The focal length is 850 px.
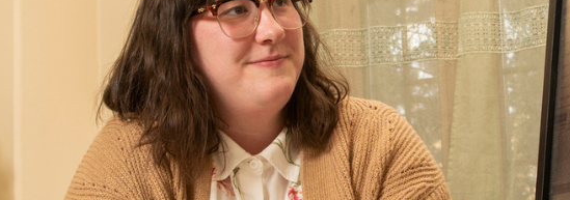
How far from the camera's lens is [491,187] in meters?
3.00

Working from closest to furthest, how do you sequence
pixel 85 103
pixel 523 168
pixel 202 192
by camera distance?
pixel 202 192 < pixel 523 168 < pixel 85 103

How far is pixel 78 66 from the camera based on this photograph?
11.7 ft

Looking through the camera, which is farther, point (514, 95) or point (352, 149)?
point (514, 95)

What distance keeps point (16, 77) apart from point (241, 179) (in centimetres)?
200

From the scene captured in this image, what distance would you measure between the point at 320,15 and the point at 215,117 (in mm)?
1999

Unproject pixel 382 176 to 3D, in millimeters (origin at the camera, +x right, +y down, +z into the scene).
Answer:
(158, 124, 1363)

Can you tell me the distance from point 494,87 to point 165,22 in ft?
6.15

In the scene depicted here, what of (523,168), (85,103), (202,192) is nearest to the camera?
(202,192)

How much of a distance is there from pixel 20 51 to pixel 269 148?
80.5 inches

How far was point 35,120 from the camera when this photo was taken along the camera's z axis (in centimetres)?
326

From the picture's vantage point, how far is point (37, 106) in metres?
3.28

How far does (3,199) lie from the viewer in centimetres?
319

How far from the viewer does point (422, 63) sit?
10.5 feet

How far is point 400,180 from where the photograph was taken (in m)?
1.35

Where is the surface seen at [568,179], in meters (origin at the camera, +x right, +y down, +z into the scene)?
(0.28, 0.08, 0.82)

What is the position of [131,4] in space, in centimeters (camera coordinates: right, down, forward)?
(-64, -40, 368)

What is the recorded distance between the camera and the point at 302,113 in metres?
1.45

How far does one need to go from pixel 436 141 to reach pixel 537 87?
1.37ft

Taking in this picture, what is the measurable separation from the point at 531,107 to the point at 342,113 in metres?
1.75

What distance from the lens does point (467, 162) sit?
9.96ft

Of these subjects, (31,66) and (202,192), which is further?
(31,66)
